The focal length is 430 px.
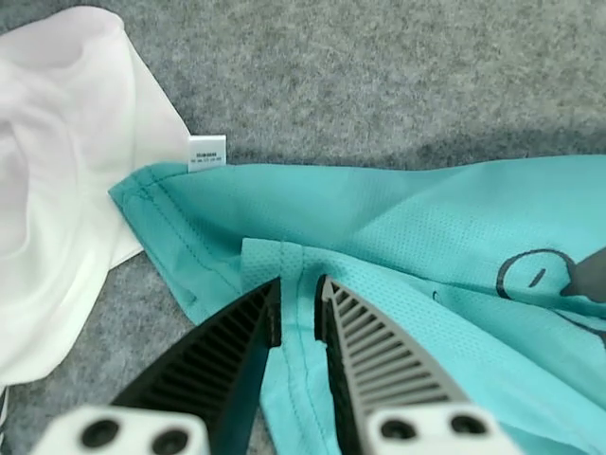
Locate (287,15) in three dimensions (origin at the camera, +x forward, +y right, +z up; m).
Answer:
(0.174, -0.003, 0.084)

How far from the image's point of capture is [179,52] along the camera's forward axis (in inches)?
6.71

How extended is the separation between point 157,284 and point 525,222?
138mm

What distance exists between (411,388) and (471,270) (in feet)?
0.280

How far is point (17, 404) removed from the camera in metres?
0.160

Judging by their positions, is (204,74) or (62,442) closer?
(62,442)

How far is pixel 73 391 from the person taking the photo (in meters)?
0.162

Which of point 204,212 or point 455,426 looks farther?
point 204,212

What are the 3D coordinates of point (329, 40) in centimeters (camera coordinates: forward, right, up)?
(17.6, 1.4, 7.4)

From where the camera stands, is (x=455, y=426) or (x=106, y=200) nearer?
(x=455, y=426)

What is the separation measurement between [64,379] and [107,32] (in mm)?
130

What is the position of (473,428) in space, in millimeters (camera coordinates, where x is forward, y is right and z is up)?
(75, 31, -35)

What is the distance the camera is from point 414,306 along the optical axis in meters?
0.148

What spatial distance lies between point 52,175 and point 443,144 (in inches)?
5.96

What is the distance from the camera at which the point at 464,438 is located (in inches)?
2.81

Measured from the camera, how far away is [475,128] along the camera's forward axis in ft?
0.595

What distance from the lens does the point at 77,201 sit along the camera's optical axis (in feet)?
0.514

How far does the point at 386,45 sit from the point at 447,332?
0.114 metres

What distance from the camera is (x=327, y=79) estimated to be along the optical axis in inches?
7.00

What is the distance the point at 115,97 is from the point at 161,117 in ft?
0.057

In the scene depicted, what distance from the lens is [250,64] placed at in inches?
6.90
